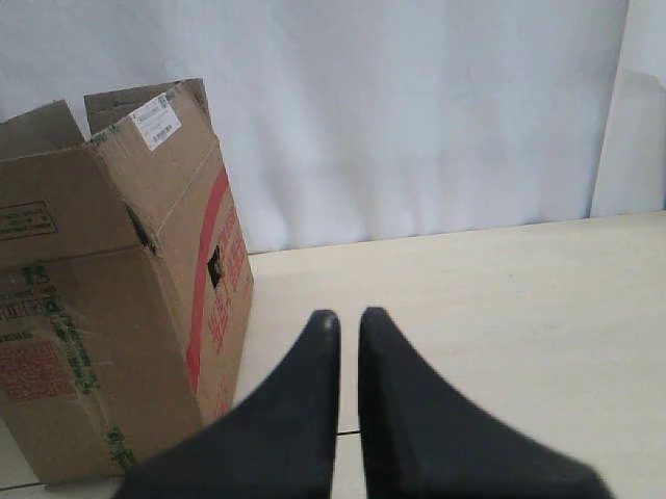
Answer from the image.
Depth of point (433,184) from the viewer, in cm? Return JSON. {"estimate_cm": 67.4}
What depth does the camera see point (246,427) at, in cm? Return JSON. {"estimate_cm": 6.7}
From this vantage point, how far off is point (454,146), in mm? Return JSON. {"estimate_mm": 653}
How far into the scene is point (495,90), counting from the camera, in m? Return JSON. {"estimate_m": 0.622}
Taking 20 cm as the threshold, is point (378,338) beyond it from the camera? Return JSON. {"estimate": false}
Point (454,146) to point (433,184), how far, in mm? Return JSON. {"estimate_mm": 56}
